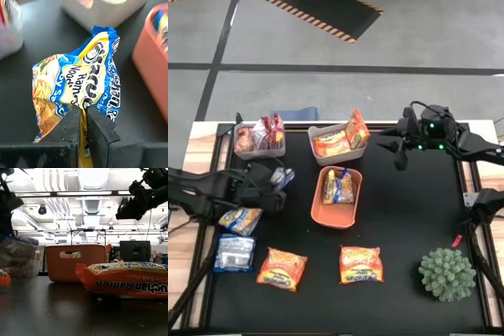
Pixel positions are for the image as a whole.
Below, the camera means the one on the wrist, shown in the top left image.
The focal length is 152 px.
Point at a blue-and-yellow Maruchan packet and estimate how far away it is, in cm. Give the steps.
Position in the image: (77, 70)
Edge pixels: (33, 97), (120, 97)
Apparent size = 120 - 33 = 87 px
True size ≈ 7.0 cm
Depth = focal length * true size / apparent size = 152 * 7.0 / 87 = 12.2 cm
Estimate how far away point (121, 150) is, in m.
0.047
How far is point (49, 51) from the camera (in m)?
0.266
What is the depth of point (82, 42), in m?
0.278
